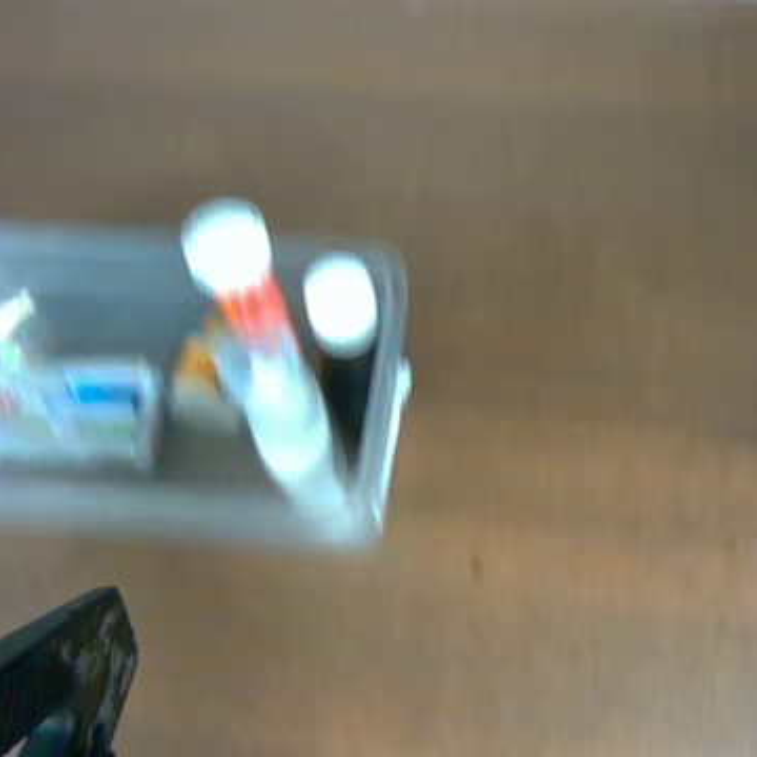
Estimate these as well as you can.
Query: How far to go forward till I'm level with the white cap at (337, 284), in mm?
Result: 216 mm
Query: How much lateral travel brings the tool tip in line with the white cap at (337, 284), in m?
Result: 0.055 m left
